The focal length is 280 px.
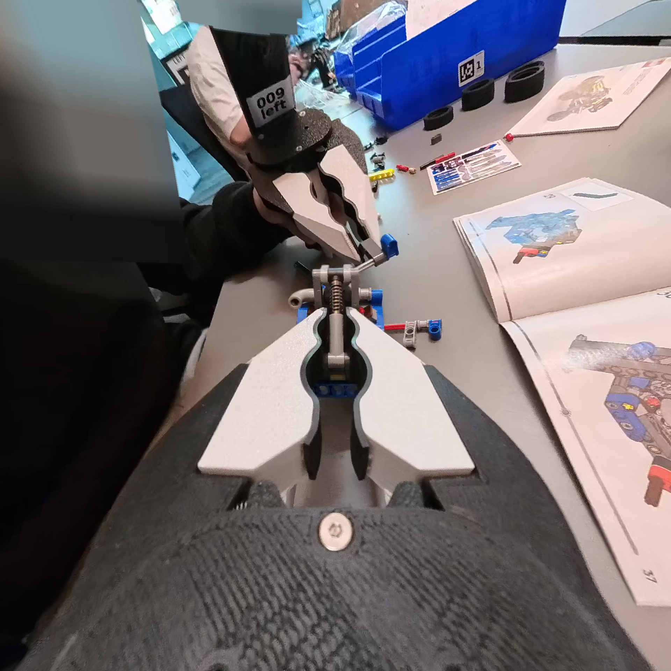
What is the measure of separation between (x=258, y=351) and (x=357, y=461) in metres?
0.20

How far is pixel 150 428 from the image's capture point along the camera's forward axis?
0.27m

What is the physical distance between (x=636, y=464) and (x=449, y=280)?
0.15 metres

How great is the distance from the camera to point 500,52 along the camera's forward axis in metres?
0.43

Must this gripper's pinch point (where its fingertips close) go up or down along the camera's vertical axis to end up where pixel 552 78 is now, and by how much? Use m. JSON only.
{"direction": "up", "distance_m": 0.332}

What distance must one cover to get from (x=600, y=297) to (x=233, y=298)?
1.097 ft

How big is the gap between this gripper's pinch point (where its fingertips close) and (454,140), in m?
0.37

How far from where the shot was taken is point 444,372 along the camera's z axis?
0.18 metres

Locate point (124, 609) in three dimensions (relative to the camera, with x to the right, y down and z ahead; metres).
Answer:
(-0.031, 0.040, 0.041)

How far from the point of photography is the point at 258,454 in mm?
66

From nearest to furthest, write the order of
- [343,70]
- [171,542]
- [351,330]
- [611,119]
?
[171,542] → [351,330] → [611,119] → [343,70]

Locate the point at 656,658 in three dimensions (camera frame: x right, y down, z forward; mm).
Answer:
(101, 102, 89)

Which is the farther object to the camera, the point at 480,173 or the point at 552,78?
the point at 552,78

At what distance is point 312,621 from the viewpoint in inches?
1.58

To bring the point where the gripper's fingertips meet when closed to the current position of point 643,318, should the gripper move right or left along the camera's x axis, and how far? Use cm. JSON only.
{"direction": "right", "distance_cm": 15.1}

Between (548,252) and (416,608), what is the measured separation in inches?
8.34

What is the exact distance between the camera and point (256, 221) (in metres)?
0.33

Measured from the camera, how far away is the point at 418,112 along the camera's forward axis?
0.47 m

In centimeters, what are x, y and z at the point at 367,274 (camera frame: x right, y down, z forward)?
(3.1, -5.9, 27.1)

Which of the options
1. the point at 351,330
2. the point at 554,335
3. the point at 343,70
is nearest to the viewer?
the point at 351,330

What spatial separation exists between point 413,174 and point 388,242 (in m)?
0.26

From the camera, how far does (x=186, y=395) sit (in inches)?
10.37

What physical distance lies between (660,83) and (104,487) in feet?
2.08

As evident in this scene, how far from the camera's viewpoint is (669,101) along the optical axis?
25.6cm

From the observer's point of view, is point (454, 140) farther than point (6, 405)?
Yes

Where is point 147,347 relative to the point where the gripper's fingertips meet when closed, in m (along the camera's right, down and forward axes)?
(-0.185, 0.026, 0.124)

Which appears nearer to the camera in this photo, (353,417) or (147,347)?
(353,417)
